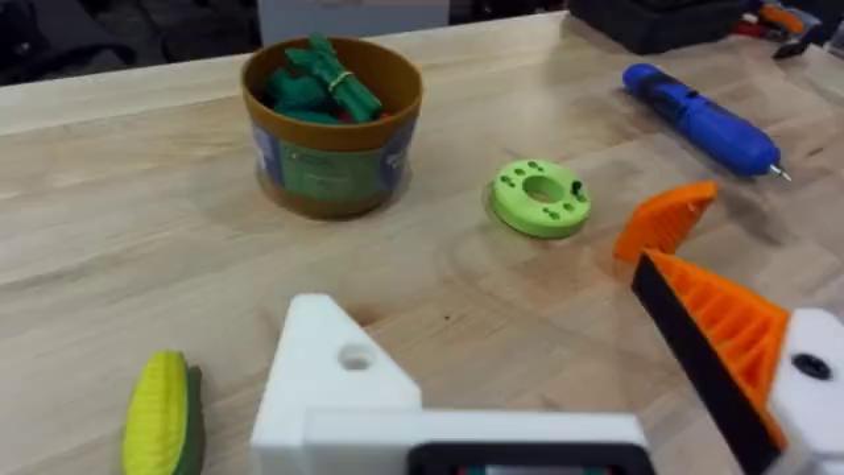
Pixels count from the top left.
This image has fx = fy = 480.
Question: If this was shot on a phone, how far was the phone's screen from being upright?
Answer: 46 degrees.

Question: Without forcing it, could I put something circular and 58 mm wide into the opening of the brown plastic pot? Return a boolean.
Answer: True

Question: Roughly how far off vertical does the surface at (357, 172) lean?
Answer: 6 degrees.

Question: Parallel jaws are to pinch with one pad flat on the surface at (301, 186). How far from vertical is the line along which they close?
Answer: 83 degrees.

